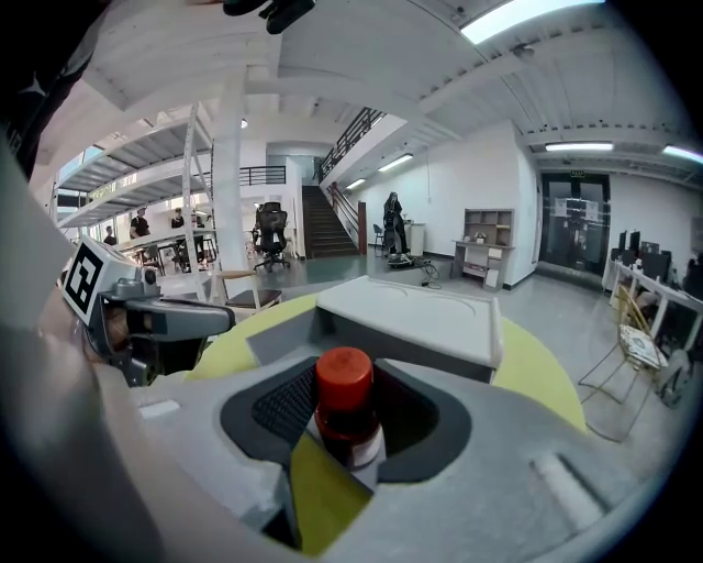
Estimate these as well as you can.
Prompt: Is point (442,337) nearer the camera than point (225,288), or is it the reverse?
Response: Point (442,337).

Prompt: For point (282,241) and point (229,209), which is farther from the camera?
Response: Point (282,241).

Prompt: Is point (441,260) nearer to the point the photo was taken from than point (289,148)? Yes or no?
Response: Yes.

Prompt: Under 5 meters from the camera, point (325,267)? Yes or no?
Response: Yes.

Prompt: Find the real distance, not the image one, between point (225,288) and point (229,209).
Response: 0.81 meters.

